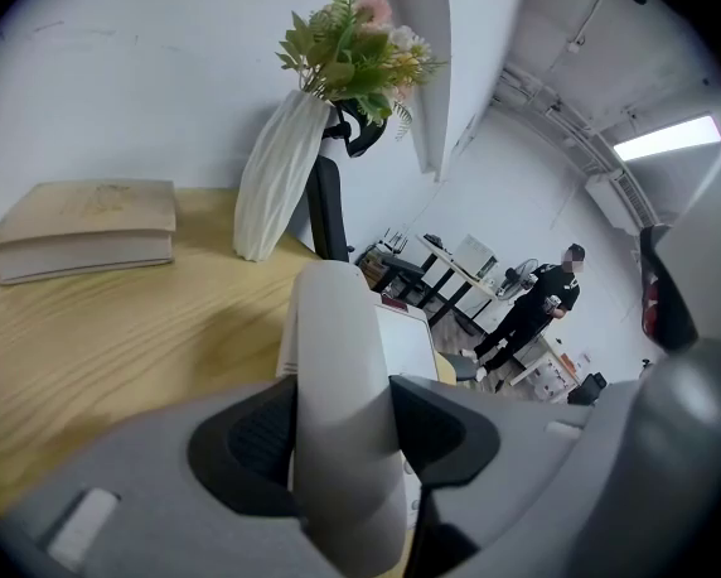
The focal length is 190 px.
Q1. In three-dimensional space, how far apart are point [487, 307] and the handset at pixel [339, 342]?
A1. Roughly 364.9 cm in a straight line.

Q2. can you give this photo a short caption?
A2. gripper holding a white object by a tabletop

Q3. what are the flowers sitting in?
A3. the flowers are in a white vase.

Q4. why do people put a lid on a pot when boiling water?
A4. the lid keeps heat in so the water boils faster.

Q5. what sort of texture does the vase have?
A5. it has ridges running along its length.

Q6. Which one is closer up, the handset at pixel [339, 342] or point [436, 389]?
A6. Point [436, 389].

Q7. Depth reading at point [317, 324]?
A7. It's roughly 11.3 cm from the lens.

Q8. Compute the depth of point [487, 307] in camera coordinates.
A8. Maybe 299.4 cm.

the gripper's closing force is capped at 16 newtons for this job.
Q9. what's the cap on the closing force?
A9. the closing force is capped at 16 newtons.

